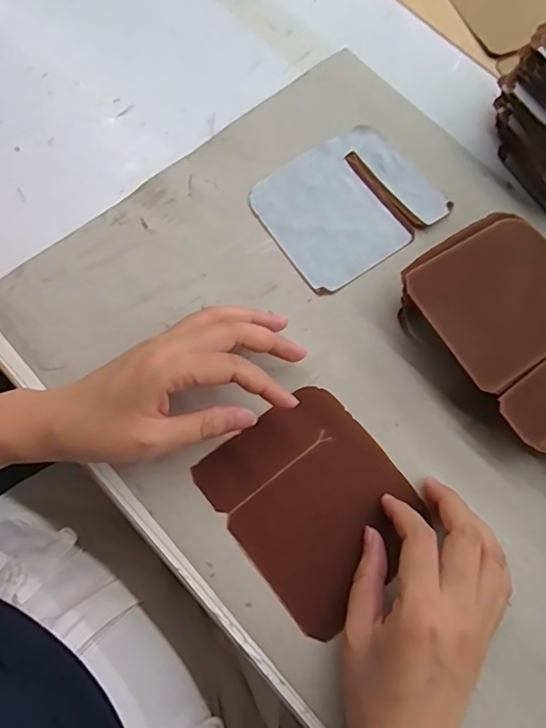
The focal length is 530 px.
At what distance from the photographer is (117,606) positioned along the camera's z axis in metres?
0.381

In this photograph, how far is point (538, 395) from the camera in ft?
1.051

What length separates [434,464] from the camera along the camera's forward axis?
1.139ft

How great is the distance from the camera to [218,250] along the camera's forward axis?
394 millimetres

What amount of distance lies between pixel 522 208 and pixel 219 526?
1.081 feet

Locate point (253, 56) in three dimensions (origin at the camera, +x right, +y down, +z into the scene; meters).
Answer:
(-0.016, -0.262, 0.450)

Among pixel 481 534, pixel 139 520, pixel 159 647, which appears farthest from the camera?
pixel 159 647

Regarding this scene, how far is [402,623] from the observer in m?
0.262

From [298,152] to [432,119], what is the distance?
122 mm

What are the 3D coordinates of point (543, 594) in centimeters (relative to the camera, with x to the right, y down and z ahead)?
(17.0, 14.5, 32.1)

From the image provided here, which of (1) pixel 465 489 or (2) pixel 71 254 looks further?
(2) pixel 71 254

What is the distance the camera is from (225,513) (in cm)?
33.3

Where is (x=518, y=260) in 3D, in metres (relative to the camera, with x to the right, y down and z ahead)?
(0.168, -0.071, 0.351)

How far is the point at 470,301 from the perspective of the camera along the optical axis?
0.344 metres

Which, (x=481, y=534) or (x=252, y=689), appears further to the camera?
(x=252, y=689)

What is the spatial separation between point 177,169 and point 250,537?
279mm

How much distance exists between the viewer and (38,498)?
0.526m

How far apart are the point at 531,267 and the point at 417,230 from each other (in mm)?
89

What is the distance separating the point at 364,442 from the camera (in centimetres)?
34.8

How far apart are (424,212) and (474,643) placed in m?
0.295

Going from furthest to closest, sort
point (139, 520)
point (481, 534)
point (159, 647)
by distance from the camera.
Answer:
point (159, 647) > point (139, 520) > point (481, 534)

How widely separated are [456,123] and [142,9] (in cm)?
29.3
